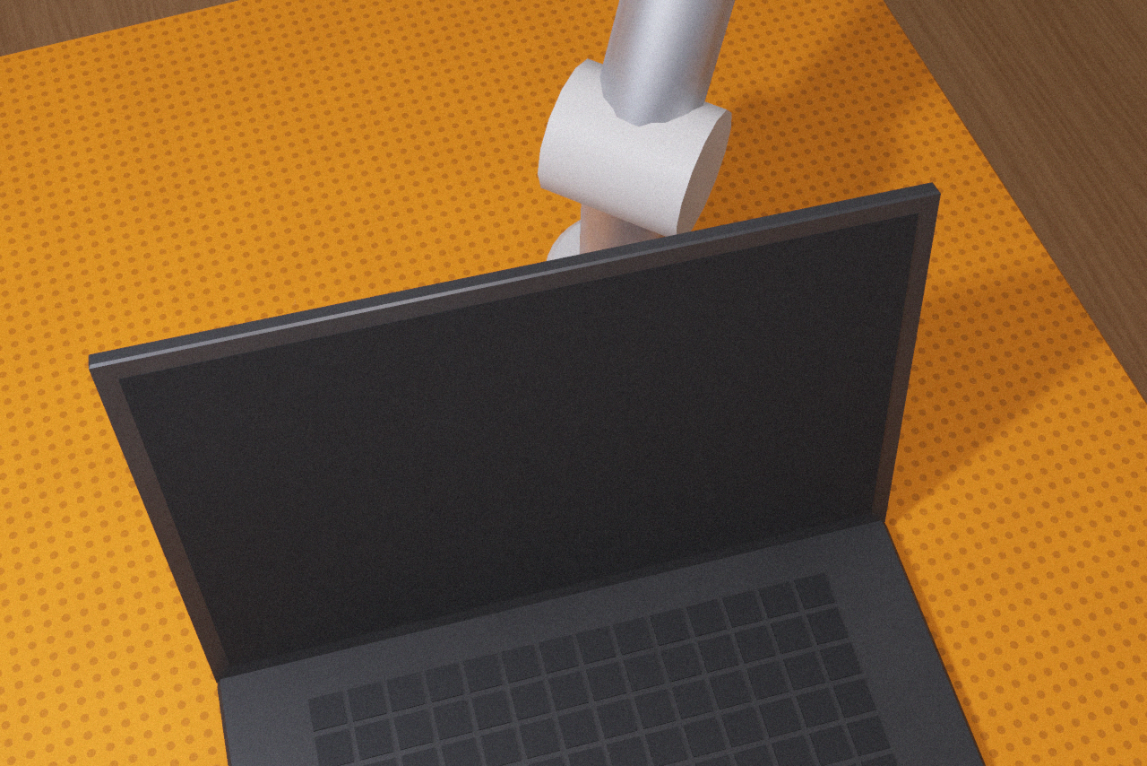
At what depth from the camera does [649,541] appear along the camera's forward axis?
0.691 m

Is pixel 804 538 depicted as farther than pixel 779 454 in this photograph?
Yes

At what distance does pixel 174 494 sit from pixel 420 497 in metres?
0.106

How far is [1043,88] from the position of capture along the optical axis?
1918 mm

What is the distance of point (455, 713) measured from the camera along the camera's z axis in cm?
67.3

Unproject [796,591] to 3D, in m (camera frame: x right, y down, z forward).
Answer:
(0.112, 0.105, 0.709)

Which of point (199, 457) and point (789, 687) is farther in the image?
point (789, 687)

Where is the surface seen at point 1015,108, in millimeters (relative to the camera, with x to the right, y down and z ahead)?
(596, -369, 1898)

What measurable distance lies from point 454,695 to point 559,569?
79 millimetres

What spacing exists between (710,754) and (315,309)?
288mm

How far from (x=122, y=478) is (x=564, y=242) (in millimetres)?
271

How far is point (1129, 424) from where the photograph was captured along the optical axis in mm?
776

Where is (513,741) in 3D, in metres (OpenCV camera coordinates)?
(-0.029, 0.169, 0.666)

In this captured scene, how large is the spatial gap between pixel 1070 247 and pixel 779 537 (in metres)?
1.211

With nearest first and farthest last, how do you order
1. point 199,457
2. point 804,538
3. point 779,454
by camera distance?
point 199,457, point 779,454, point 804,538

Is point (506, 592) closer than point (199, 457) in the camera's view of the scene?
No

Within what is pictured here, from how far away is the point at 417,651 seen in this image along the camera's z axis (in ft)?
2.261

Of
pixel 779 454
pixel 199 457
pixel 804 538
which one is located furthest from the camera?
pixel 804 538

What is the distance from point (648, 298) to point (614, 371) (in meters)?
0.041

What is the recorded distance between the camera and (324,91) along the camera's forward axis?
0.891 metres

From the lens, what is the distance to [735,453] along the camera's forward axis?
0.662 metres

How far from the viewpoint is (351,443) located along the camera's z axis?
59.3 cm

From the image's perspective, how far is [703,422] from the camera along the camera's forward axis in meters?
0.641
